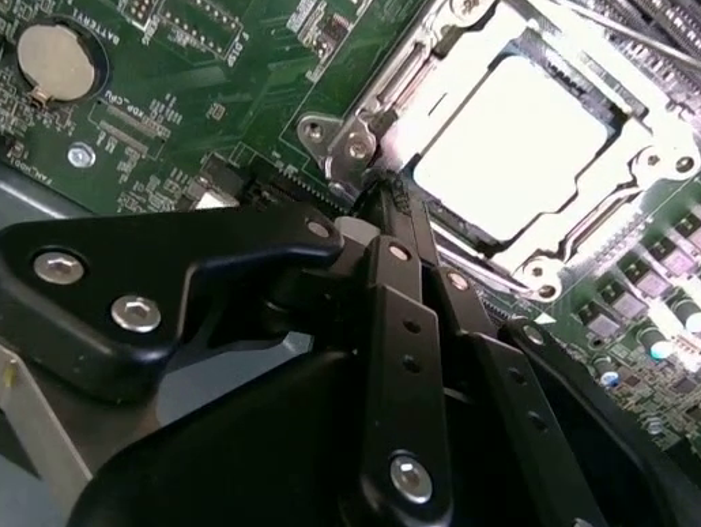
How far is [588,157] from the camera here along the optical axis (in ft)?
0.50

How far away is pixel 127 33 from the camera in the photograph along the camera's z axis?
0.14 m

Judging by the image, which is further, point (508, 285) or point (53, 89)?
point (508, 285)

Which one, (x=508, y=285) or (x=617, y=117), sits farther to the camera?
(x=508, y=285)

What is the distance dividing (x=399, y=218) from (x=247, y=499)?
9.1 centimetres

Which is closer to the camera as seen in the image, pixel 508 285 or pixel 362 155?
pixel 362 155

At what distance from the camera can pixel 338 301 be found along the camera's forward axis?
0.375 ft

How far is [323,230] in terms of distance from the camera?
117 millimetres

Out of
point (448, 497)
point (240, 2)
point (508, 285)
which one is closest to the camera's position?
point (448, 497)

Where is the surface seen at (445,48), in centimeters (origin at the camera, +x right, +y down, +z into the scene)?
(2.5, -5.6, 13.8)

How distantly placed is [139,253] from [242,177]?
64 millimetres

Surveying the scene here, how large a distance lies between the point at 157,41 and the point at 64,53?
24 millimetres

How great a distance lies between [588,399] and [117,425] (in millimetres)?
85

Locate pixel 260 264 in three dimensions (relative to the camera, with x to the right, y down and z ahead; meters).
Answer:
(-0.017, 0.000, 0.102)

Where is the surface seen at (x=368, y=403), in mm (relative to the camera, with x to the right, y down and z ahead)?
(2, 19, 73)

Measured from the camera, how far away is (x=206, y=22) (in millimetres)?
141

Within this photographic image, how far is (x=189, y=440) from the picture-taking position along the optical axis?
0.07m

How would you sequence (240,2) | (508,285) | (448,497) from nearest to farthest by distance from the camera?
(448,497) < (240,2) < (508,285)

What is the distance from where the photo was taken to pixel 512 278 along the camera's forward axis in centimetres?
17.7

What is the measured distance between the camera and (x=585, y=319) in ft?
0.60

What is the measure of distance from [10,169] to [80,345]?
123 mm

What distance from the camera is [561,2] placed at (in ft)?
0.44

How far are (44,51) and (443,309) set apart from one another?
12.2 cm
